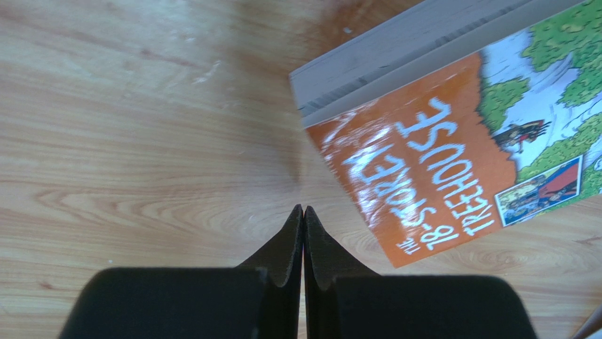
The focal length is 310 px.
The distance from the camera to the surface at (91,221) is fifteen centimetres.
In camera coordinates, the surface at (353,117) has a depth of nine centimetres.
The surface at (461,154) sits eleven centimetres from the camera.
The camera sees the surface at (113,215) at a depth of fifteen centimetres.
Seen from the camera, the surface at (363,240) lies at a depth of twenty centimetres.
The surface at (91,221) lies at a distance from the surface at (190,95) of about nine centimetres.
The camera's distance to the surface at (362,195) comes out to eleven centimetres.
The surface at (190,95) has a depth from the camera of twelve centimetres.
